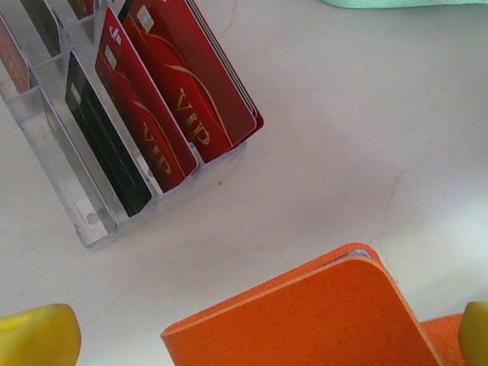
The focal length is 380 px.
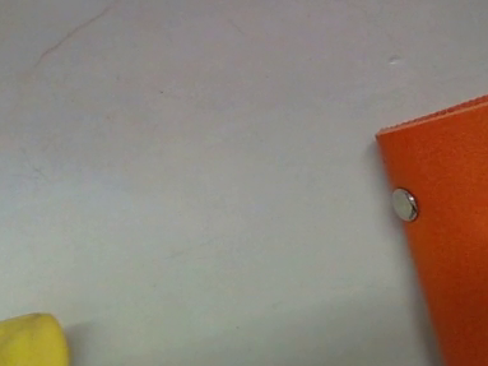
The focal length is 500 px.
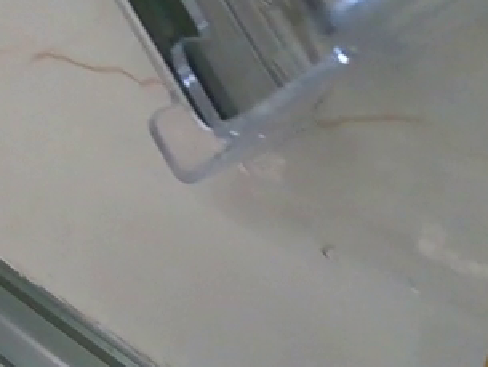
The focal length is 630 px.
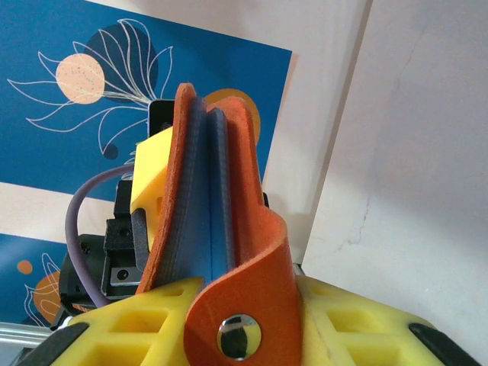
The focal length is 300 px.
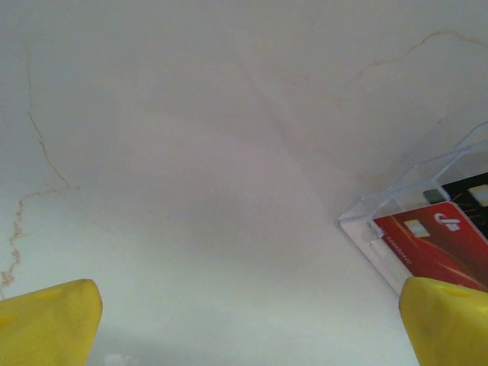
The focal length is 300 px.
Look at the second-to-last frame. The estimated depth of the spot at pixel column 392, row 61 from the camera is 19.1 in.
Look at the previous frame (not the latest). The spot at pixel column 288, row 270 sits 2.9 in from the camera.
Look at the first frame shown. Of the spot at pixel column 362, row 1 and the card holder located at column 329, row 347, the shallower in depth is the card holder located at column 329, row 347.
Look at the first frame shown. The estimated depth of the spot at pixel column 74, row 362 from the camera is 3.8 in.
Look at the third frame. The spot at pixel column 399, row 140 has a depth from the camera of 4.7 in.
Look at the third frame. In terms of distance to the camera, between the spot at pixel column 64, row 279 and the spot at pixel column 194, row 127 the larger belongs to the spot at pixel column 64, row 279.
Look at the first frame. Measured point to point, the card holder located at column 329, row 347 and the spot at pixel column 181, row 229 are 7.0 in apart.
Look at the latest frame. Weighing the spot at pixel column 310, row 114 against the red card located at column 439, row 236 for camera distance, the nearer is the red card located at column 439, row 236.
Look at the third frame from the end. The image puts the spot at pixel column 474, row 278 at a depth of 4.7 in.
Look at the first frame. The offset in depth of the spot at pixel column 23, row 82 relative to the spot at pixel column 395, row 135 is -2.2 in.
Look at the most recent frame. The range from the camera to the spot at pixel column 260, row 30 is 7.2 in.
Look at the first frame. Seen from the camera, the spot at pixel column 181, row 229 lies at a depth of 10.2 in.
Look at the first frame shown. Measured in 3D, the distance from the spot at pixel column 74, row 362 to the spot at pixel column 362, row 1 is 11.9 in.
